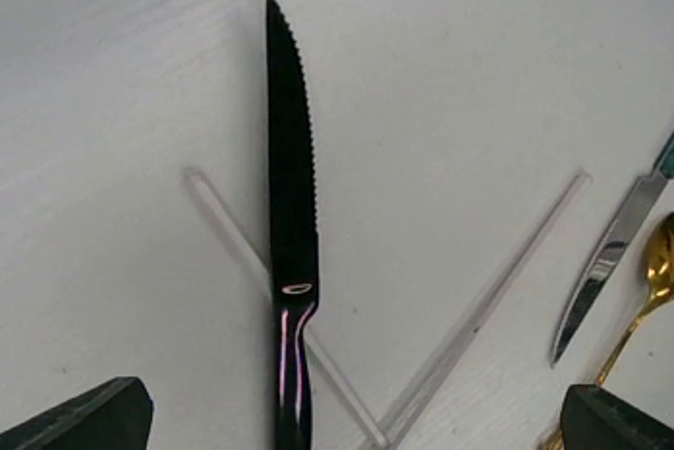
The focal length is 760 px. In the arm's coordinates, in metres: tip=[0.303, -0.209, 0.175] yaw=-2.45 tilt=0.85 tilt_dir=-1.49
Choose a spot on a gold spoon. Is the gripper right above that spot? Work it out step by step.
Gold spoon: pixel (665, 259)
Where the gripper would land: (143, 280)
Error right in the picture ≈ 0.277 m
Error up in the picture ≈ -0.014 m (measured parallel to the ground, though from here the point appears above the landing spot)
Picture right, in the arm's axes = (cos(yaw), sin(yaw)) = (cos(-2.45), sin(-2.45)) = (-0.770, -0.638)
Picture up, in the arm's axes = (-sin(yaw), cos(yaw)) = (0.638, -0.770)
Move = error right × picture right + error up × picture up = 0.277 × (-0.770, -0.638) + (-0.014) × (0.638, -0.770) = (-0.222, -0.166) m
New position = tip + move = (0.303, -0.209) + (-0.222, -0.166) = (0.081, -0.375) m
Distance to move = √((-0.222)² + (-0.166)²) = 0.277 m
Lined up (within 0.02 m)? 0.277 ≥ 0.02, so no
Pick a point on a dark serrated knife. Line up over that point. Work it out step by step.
Dark serrated knife: pixel (290, 155)
Where the gripper would land: (143, 280)
Error right in the picture ≈ 0.052 m
Error up in the picture ≈ 0.044 m
Picture right, in the arm's axes = (cos(yaw), sin(yaw)) = (cos(-2.45), sin(-2.45)) = (-0.770, -0.638)
Picture up, in the arm's axes = (-sin(yaw), cos(yaw)) = (0.638, -0.770)
Move = error right × picture right + error up × picture up = 0.052 × (-0.770, -0.638) + 0.044 × (0.638, -0.770) = (-0.012, -0.067) m
New position = tip + move = (0.303, -0.209) + (-0.012, -0.067) = (0.291, -0.276) m
Distance to move = √((-0.012)² + (-0.067)²) = 0.068 m
Lined up already (within 0.02 m)? 0.068 ≥ 0.02, so no
